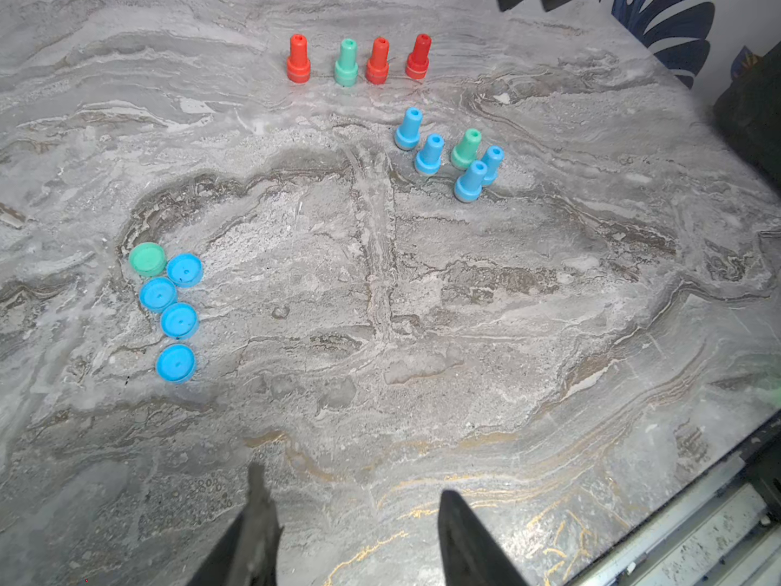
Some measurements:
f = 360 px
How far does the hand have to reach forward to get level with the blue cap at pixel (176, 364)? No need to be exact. 16 centimetres.
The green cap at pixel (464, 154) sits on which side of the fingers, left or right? Right.
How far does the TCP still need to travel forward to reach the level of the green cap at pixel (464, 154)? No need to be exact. 33 centimetres.
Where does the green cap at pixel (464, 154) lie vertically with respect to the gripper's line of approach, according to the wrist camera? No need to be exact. Up by 5 centimetres.
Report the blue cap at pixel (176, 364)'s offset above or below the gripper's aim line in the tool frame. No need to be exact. Down by 7 centimetres.
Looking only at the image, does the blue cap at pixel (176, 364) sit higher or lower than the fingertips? Higher.
